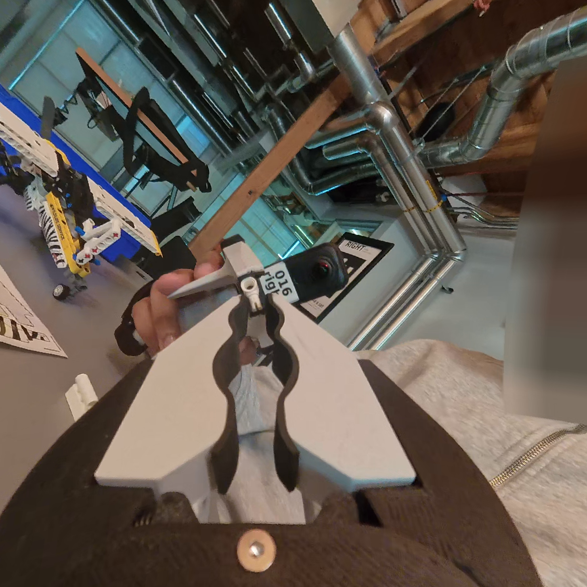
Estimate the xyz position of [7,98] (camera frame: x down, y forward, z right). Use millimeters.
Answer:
(-274, 458, -410)

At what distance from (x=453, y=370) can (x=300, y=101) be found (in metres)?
4.381

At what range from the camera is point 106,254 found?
0.560 m

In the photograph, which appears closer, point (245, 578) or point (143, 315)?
point (245, 578)

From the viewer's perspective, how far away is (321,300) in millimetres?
968

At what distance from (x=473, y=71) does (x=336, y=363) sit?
363.7cm

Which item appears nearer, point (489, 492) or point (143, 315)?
point (489, 492)

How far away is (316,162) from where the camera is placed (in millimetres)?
4263

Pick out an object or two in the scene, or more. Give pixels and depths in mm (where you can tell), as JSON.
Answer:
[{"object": "half-built lego plane", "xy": [58, 188], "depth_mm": 321}, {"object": "table", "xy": [0, 402], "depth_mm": 140}, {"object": "small white lego connector", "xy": [250, 292]}]

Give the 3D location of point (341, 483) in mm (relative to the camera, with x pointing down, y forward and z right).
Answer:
(38, 62, 9)

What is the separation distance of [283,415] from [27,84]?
7112 mm

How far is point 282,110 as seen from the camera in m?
4.158

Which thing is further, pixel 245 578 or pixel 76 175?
pixel 76 175

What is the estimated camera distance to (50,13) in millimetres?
4790

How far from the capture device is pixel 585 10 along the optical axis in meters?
1.713

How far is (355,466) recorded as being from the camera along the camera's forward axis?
64mm

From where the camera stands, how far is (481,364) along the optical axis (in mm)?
377

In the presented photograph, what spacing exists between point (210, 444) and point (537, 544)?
275 millimetres
